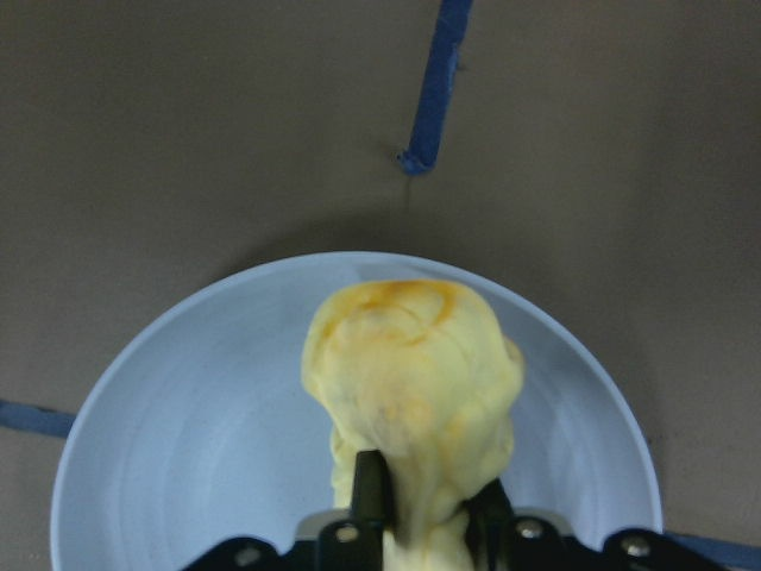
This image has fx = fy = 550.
(1) how far in front of the tool tip is the plate at (196, 445), along the approach
[A] 2.0 centimetres [B] 0.6 centimetres [C] 3.7 centimetres [D] 1.1 centimetres
Solution: [C] 3.7 centimetres
(2) Left or right of the gripper: the plate at (196, 445)?
[A] left [B] right
Solution: [A] left
